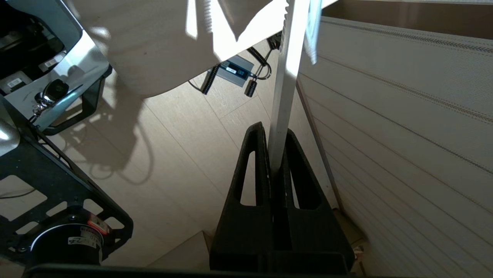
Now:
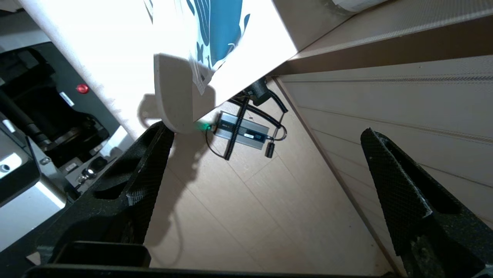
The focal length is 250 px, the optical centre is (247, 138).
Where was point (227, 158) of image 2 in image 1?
[205, 92]
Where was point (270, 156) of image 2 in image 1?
[250, 95]
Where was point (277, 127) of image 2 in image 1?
[262, 65]
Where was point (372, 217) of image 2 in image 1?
[335, 164]
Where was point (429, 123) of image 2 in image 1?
[436, 91]
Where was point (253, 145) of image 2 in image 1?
[234, 81]
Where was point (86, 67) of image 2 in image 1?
out of view
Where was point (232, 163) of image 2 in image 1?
[209, 98]
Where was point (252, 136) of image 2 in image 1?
[235, 72]
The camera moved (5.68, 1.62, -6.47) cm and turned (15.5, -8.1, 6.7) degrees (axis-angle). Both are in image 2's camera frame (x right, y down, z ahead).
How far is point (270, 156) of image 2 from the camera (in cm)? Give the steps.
In image 1: (250, 95)
Lens distortion: small
Corrected for the turn = (250, 95) rotated by (-15.5, 8.1, -6.7) degrees = (284, 161)
Disparity in x = 284 - 270 = 14 px
Pixels from centre = 284 - 247 = 37 px
Depth = (focal length * move right - pixels from centre * move ahead) / disparity = (250 * 5.68 - 37 * (-6.47)) / 14 = (1420 - (-239.39)) / 14 = 1659.39 / 14 = 118.5 cm
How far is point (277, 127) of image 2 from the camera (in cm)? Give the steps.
In image 1: (262, 65)
Lens distortion: small
Corrected for the turn = (262, 65) rotated by (-15.5, 8.1, -6.7) degrees = (292, 131)
Disparity in x = 292 - 277 = 15 px
Pixels from centre = 292 - 247 = 45 px
Depth = (focal length * move right - pixels from centre * move ahead) / disparity = (250 * 5.68 - 45 * (-6.47)) / 15 = (1420 - (-291.15)) / 15 = 1711.15 / 15 = 114.1 cm
